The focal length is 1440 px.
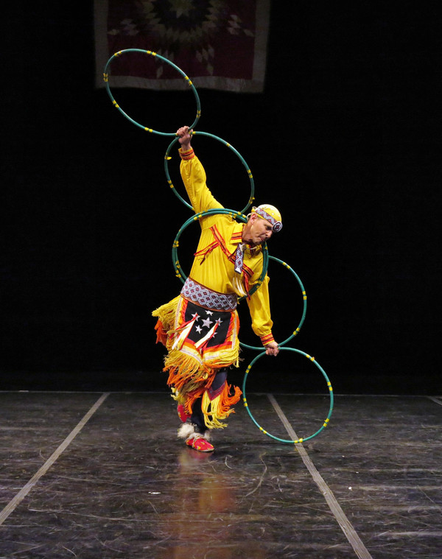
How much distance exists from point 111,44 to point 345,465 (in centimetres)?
452

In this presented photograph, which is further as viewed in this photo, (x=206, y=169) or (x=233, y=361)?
(x=206, y=169)

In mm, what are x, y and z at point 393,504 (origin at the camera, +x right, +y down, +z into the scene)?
(660, 859, 5496)

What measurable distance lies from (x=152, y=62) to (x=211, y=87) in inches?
17.9

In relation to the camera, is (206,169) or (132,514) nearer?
(132,514)

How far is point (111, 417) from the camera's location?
28.6ft

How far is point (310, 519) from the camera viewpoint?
5.09m

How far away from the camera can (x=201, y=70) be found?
10.2 m

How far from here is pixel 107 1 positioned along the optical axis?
10.1 m

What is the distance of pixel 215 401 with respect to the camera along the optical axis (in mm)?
7008

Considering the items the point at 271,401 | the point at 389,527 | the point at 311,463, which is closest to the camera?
the point at 389,527

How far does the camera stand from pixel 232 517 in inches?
201

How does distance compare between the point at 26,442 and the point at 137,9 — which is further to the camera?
the point at 137,9

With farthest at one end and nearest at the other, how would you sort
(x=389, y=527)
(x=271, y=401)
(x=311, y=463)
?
(x=271, y=401) → (x=311, y=463) → (x=389, y=527)

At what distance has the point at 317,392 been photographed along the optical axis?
10.6m

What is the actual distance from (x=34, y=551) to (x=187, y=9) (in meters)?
6.27

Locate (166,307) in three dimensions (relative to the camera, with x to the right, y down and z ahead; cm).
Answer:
(-28, 15, 745)

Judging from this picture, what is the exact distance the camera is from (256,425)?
24.6ft

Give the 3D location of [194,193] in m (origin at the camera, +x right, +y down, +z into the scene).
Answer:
(-0.13, -0.42, 7.02)

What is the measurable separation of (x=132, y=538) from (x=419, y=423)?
4.20 meters

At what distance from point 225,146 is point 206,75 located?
22.4 inches

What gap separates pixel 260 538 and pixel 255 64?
19.8 feet

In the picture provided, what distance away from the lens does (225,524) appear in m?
4.95
